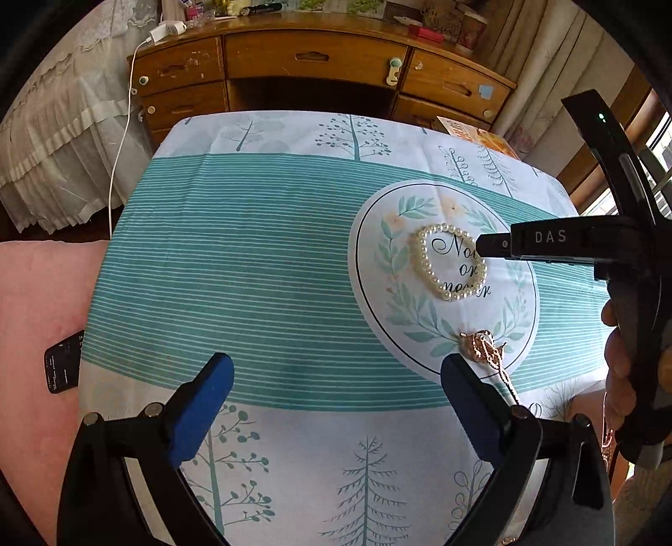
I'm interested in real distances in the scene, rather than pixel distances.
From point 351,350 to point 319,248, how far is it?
0.080 metres

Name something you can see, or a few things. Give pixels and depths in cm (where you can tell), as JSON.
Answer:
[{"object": "wooden desk", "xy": [315, 63], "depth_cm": 50.1}, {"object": "pink cushion", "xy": [38, 319]}, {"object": "black phone", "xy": [63, 361]}]

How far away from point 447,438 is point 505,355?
86 mm

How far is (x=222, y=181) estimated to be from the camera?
216 mm

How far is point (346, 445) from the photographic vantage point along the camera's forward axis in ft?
0.467

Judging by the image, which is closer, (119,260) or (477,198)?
(119,260)

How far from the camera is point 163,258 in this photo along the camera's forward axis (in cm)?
17.8

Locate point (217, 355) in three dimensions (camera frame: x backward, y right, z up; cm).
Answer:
(-10.4, -5.2, -3.1)

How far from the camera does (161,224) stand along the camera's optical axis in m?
0.190

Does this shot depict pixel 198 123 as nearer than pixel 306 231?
No

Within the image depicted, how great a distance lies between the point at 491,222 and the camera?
0.779 ft

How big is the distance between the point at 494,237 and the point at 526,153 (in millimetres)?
815

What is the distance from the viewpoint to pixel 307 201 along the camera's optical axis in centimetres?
21.5

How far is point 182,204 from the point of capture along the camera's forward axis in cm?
20.1

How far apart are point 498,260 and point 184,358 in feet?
0.929

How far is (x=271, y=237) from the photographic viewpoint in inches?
7.74

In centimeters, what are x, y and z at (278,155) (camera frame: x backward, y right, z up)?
(-23.7, -5.7, 13.2)

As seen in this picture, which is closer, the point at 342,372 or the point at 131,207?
the point at 342,372
